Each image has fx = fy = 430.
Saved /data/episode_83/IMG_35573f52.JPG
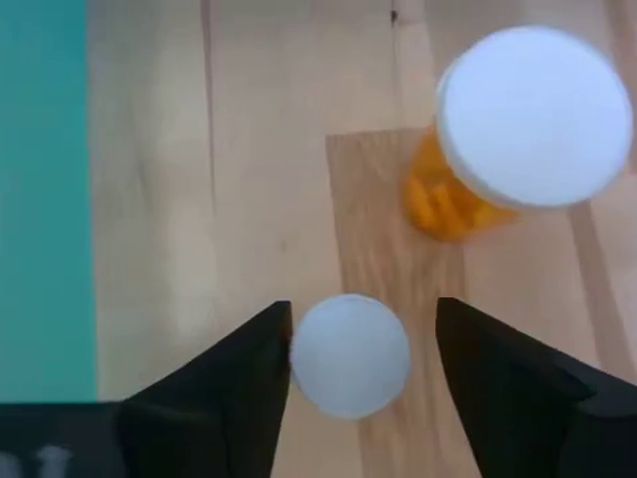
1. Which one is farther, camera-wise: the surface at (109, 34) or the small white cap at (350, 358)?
The surface at (109, 34)
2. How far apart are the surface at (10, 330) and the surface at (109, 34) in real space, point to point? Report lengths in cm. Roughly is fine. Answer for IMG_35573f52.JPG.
12cm
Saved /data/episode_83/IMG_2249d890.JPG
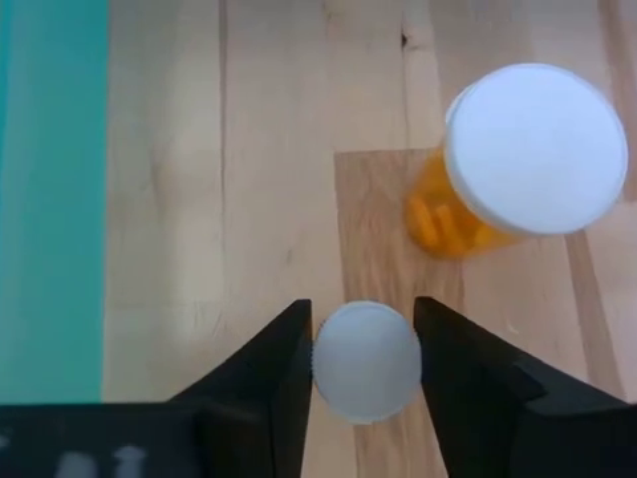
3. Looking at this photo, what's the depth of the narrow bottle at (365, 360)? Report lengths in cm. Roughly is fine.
9cm
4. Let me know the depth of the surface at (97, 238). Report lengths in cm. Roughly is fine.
16cm
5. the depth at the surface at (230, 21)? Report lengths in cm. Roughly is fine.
18cm
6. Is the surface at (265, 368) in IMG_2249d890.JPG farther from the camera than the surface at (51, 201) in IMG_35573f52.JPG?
Nope
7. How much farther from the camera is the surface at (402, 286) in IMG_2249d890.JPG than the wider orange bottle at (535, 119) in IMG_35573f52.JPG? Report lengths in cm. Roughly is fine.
7cm
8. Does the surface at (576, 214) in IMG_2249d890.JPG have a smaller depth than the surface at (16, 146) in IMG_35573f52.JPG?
Yep
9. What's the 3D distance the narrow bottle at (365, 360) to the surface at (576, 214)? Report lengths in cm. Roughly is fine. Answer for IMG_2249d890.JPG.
6cm
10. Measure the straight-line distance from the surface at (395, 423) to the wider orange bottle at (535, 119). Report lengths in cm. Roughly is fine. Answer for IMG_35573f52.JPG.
11cm
